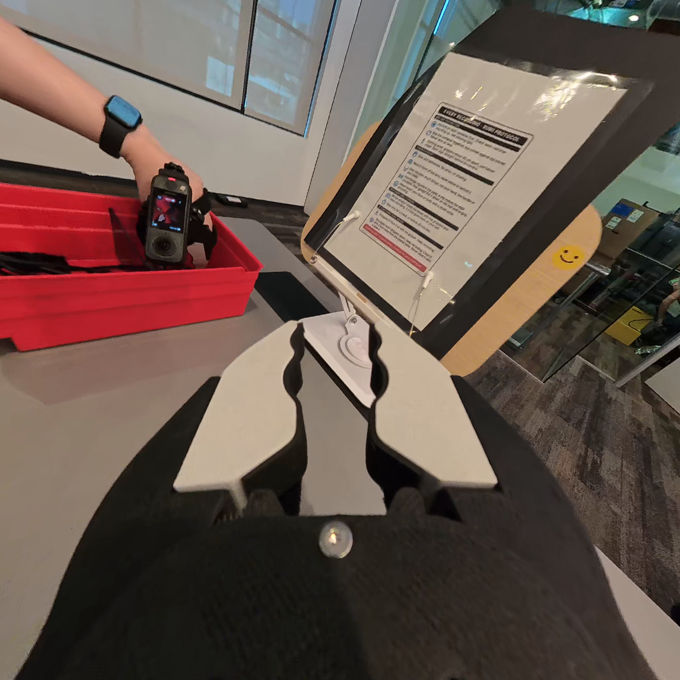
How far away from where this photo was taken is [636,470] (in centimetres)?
188.3

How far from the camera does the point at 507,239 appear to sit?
0.31m

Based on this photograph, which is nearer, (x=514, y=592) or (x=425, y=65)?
(x=514, y=592)

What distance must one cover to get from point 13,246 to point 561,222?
0.67 m

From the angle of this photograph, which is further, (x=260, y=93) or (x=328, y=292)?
(x=260, y=93)

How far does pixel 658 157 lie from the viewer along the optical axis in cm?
417.7

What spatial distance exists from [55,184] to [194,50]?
1.42 m

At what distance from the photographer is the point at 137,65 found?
6.625ft

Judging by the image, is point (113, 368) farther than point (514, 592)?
Yes

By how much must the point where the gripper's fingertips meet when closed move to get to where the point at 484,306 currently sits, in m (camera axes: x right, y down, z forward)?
(0.163, -0.031, 0.174)

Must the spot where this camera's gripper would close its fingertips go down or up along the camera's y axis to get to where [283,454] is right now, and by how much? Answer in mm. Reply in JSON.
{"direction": "down", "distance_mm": 35}

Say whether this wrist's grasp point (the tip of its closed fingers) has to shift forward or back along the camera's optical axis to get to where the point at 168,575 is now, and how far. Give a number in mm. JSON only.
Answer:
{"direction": "back", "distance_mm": 99}

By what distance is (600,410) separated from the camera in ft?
7.83

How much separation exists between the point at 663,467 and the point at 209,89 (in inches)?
178.10

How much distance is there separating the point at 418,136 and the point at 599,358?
14.117 feet

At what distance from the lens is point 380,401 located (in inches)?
3.31

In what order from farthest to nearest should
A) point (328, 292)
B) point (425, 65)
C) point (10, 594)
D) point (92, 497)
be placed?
1. point (425, 65)
2. point (328, 292)
3. point (92, 497)
4. point (10, 594)

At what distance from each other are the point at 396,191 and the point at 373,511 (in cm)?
40.0

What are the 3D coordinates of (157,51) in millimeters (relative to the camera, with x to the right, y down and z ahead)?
(-1304, -2060, 2034)

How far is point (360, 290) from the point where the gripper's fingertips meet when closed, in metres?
0.26

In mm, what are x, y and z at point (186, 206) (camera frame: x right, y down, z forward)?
(-197, -172, 367)

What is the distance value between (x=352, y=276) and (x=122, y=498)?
14.72 inches

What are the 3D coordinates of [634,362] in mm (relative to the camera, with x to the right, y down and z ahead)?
(3930, 300, 3803)

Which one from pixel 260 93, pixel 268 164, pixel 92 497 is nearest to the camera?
pixel 92 497

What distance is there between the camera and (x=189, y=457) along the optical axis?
0.224ft

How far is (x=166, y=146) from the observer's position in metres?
2.35

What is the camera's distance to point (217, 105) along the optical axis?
94.78 inches
